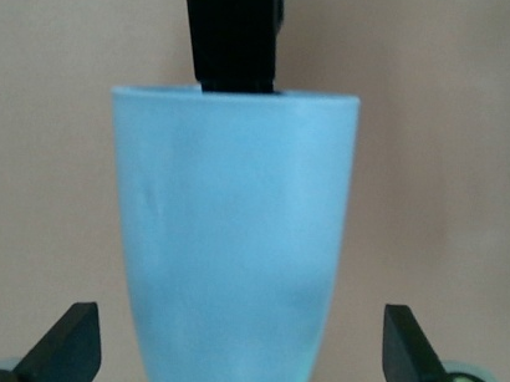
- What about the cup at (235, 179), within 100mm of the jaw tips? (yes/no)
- Yes.
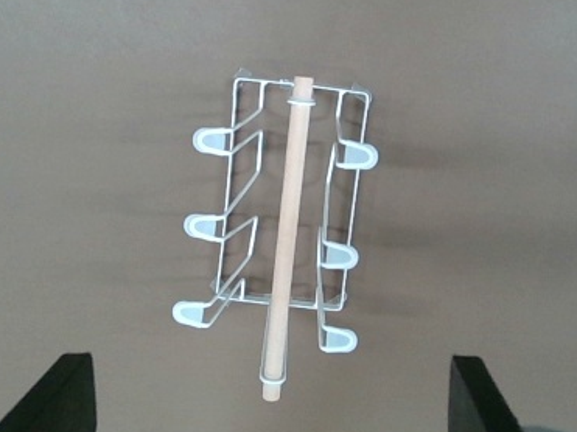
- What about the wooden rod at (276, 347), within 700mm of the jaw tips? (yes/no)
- Yes.
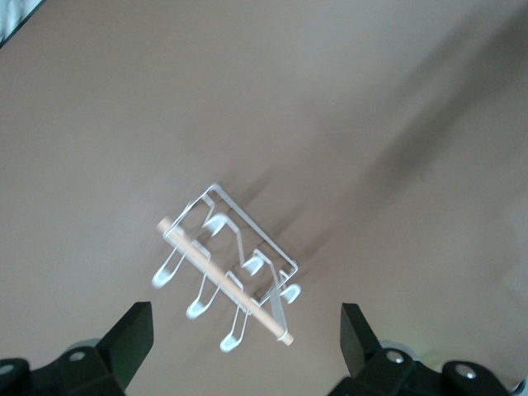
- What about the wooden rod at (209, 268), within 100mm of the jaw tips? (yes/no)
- No.
